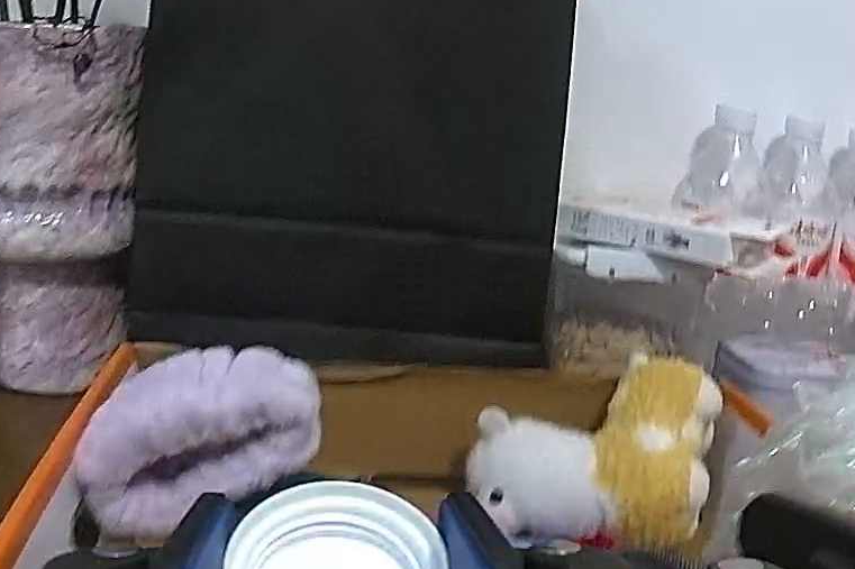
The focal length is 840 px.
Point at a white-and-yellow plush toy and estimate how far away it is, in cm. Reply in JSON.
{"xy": [601, 457], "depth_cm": 37.6}
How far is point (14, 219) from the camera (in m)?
0.48
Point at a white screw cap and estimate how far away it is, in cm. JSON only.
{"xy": [335, 568], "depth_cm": 12.9}
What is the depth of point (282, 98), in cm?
48.2
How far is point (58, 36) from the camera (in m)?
0.46
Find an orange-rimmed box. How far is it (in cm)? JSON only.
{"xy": [46, 483], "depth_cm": 28.3}
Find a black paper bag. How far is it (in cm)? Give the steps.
Pixel: (353, 120)
Endpoints: (139, 110), (563, 146)
Size in the image = √((563 − 139)² + (146 − 110)²) = 426 px
Actual size ≈ 25.3 cm
Distance from the camera = focal length × actual size / size in the image = 840 × 25.3 / 426 = 49.9 cm
